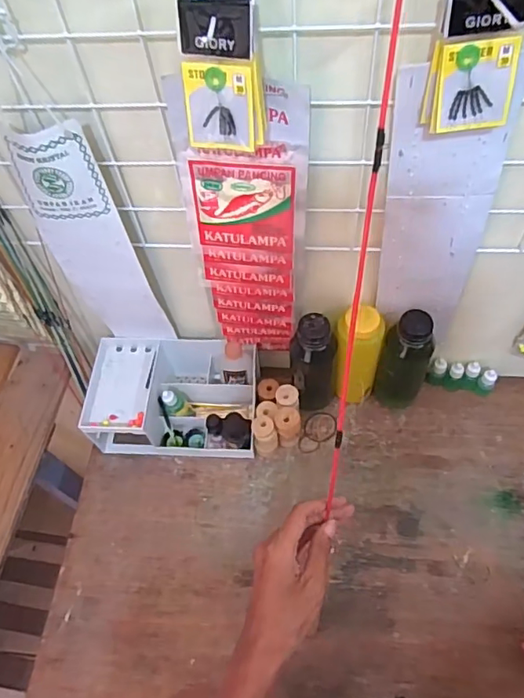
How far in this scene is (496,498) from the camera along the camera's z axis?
69.7cm

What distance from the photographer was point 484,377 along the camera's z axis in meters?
0.75

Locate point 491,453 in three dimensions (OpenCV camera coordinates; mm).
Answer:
(322, 147, 732)

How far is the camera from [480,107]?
14.84 inches

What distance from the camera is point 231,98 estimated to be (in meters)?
0.37

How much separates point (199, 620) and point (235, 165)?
0.55 meters

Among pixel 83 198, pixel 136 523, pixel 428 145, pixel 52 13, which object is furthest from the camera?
pixel 136 523

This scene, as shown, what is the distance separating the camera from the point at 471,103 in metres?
0.38

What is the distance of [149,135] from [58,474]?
21.76 inches

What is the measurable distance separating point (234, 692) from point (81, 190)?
0.45m

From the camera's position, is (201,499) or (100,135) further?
(201,499)

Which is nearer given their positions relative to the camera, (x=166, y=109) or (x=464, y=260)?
(x=166, y=109)

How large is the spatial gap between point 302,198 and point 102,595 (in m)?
0.55

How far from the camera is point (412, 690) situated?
23.74 inches

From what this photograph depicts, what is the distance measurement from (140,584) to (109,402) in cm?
24.1

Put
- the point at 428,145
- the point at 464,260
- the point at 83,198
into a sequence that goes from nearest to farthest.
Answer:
1. the point at 428,145
2. the point at 83,198
3. the point at 464,260

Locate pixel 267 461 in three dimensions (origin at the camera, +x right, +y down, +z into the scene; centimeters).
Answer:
(0.7, 16.2, 75.0)

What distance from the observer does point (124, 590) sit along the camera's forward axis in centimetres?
67.4

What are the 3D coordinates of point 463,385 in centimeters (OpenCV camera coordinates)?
(30.0, 5.4, 77.4)

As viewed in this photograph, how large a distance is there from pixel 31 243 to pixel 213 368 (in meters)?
0.30

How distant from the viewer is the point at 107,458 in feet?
2.52

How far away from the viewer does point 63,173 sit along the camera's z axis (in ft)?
1.55

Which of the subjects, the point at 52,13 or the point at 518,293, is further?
the point at 518,293
